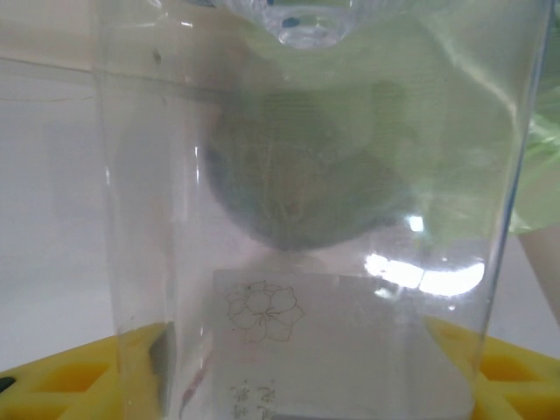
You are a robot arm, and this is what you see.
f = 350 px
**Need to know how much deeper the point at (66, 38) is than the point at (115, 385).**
I'd say 27.6 cm.

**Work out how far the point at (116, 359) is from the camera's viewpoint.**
Maybe 7.0 cm.

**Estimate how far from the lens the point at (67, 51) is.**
That's 35.3 cm.

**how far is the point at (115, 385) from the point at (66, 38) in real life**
It's about 39.0 cm.

